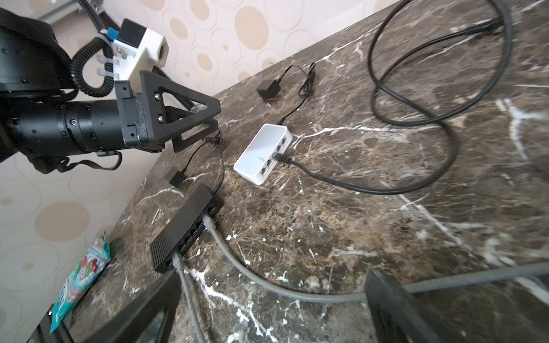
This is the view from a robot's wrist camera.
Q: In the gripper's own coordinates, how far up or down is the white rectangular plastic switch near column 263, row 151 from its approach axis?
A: Down: 0.03 meters.
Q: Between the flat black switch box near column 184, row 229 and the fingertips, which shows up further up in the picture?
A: The flat black switch box near column 184, row 229.
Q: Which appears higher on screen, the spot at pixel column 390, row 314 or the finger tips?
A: The finger tips.
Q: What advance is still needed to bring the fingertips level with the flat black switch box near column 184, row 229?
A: 0.19 meters.
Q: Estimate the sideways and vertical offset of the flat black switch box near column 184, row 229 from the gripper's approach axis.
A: Left: 0.15 meters, then down: 0.14 meters.
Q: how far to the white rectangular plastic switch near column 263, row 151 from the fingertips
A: 0.24 meters.
